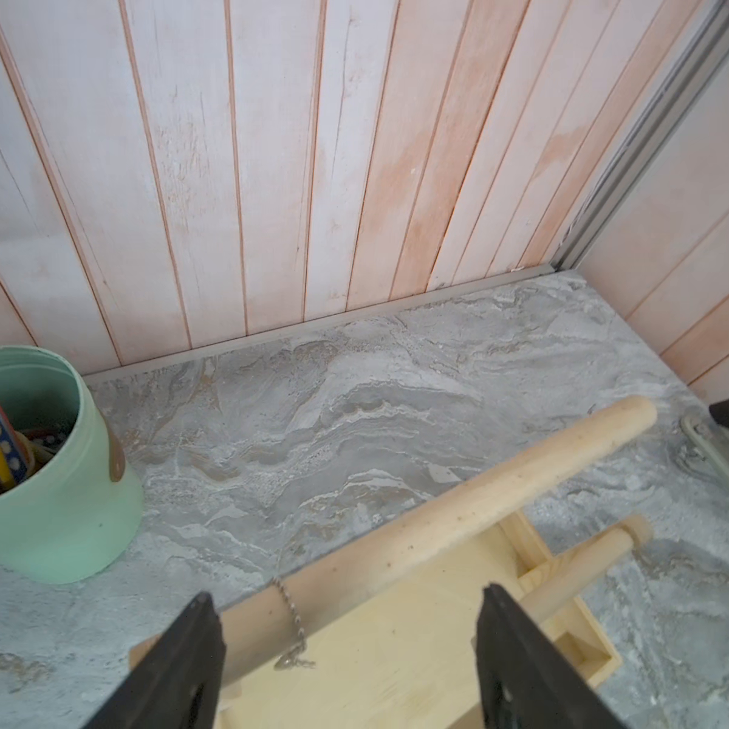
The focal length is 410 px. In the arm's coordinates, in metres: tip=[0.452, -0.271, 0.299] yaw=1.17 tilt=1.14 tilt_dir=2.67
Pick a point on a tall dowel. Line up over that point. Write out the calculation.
Tall dowel: pixel (336, 583)
Where the gripper would land: (329, 631)
Error right in the picture ≈ 0.001 m
Error up in the picture ≈ 0.012 m
Picture right, in the arm's axes = (cos(yaw), sin(yaw)) = (cos(1.17), sin(1.17)) = (0.390, 0.921)
Picture up, in the arm's axes = (-sin(yaw), cos(yaw)) = (-0.921, 0.390)
Move = error right · picture right + error up · picture up = 0.001 · (0.390, 0.921) + 0.012 · (-0.921, 0.390) = (-0.011, 0.006) m
New position = tip + move = (0.452, -0.271) + (-0.011, 0.006) = (0.441, -0.265) m
Length of the move = √((-0.011)² + 0.006²) = 0.013 m
Lined up already (within 0.02 m)? 0.013 < 0.02, so yes
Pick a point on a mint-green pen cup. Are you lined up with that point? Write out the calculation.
Mint-green pen cup: pixel (61, 525)
Where the gripper would land: (329, 631)
Error right in the picture ≈ -0.156 m
Error up in the picture ≈ 0.070 m
Picture right, in the arm's axes = (cos(yaw), sin(yaw)) = (cos(1.17), sin(1.17)) = (0.390, 0.921)
Picture up, in the arm's axes = (-sin(yaw), cos(yaw)) = (-0.921, 0.390)
Move = error right · picture right + error up · picture up = -0.156 · (0.390, 0.921) + 0.070 · (-0.921, 0.390) = (-0.125, -0.116) m
New position = tip + move = (0.452, -0.271) + (-0.125, -0.116) = (0.327, -0.387) m
Length of the move = √((-0.125)² + (-0.116)²) = 0.171 m
Lined up (within 0.02 m)? 0.171 ≥ 0.02, so no
